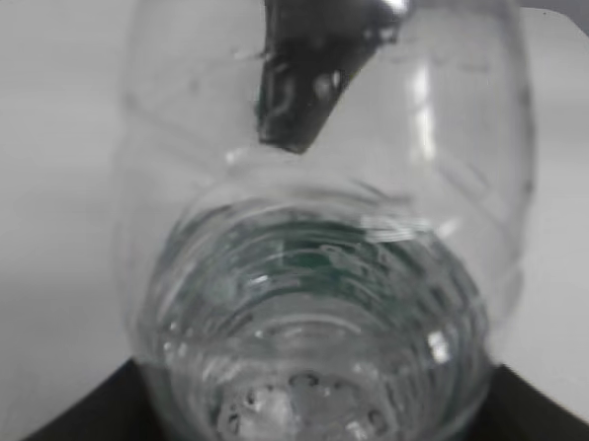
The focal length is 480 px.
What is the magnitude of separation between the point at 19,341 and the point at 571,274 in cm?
22.7

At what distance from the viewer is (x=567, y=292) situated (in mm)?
212

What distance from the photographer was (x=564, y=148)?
0.303 meters

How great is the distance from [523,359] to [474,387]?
11.6cm

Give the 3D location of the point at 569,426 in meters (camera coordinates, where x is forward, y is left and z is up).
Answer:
(0.074, -0.041, -0.031)

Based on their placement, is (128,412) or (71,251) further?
(71,251)

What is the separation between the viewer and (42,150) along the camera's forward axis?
271mm

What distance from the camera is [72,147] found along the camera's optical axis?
0.277 meters

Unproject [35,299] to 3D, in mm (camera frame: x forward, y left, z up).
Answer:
(191, 100, -31)

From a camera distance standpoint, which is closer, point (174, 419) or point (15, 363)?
point (174, 419)

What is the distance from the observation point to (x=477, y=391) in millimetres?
87

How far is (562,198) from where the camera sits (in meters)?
0.264

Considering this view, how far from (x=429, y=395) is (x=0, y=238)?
19.2cm

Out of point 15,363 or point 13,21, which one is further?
point 13,21

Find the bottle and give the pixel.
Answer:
(317,286)

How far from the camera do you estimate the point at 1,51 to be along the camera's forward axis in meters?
0.366

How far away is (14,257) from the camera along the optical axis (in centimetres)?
20.6

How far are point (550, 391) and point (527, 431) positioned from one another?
12.2 centimetres
